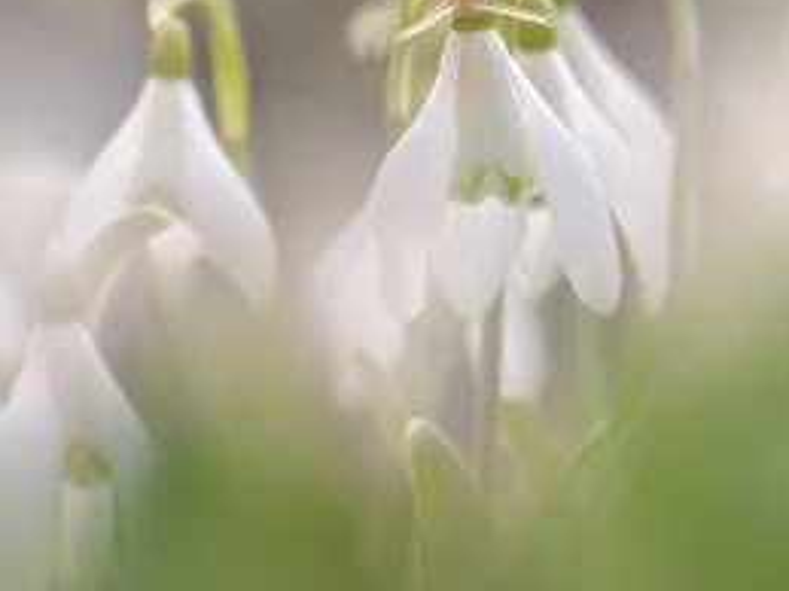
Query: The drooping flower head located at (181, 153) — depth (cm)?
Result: 29.3 cm
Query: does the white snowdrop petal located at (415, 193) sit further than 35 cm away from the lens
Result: No
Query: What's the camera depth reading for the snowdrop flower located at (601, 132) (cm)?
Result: 28.7 cm
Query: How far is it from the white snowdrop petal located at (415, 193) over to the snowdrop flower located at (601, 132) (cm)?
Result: 2.4 cm
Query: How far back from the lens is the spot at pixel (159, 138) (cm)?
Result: 29.5 cm
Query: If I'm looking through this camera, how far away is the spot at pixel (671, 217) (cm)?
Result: 28.5 cm
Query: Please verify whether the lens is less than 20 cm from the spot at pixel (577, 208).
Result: No
